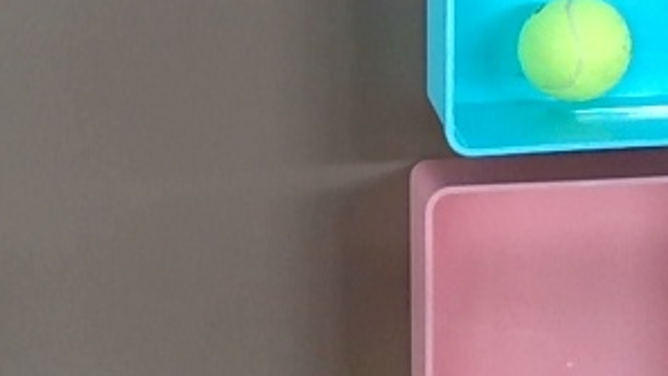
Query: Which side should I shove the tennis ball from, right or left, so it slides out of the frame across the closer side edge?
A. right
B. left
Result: B. left
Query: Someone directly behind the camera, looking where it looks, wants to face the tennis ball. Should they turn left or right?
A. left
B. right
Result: B. right
